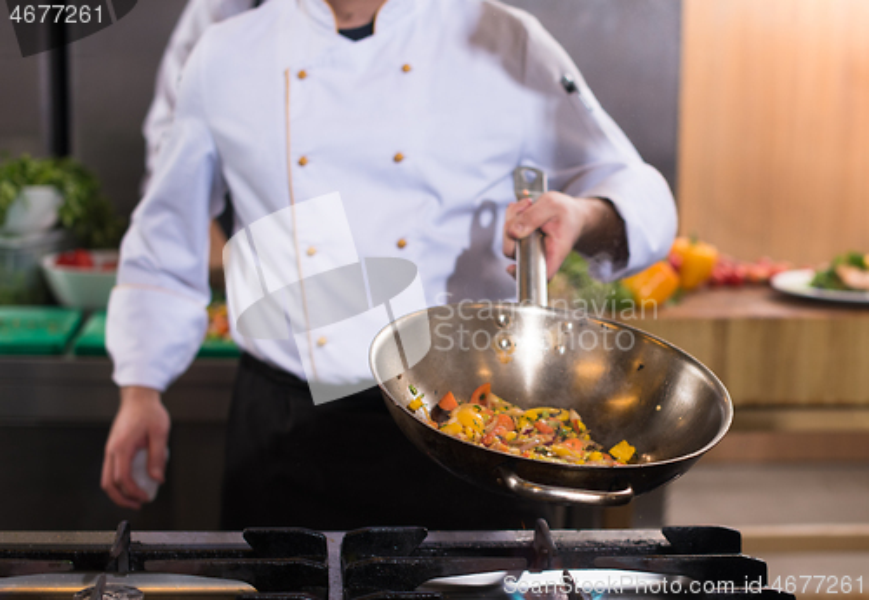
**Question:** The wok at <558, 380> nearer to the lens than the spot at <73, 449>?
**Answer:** yes

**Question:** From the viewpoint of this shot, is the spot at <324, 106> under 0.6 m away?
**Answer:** no

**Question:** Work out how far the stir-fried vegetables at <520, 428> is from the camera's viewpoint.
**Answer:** 1.14 m

